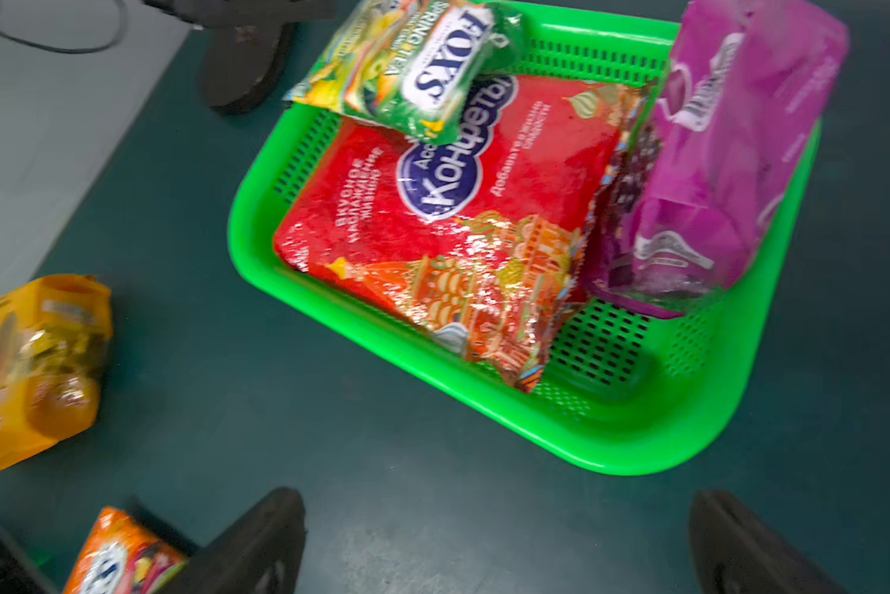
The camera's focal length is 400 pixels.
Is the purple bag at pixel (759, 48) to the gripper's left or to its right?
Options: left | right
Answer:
right
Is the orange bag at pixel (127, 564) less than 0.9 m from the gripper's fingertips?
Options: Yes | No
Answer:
Yes
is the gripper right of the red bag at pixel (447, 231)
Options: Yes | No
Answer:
Yes
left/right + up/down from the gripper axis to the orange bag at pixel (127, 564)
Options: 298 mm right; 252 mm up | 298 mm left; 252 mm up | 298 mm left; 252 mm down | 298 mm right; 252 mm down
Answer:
298 mm left; 252 mm down
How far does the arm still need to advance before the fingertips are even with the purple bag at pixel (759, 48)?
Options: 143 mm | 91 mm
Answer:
143 mm
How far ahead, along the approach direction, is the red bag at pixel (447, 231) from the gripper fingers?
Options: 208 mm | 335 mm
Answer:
208 mm
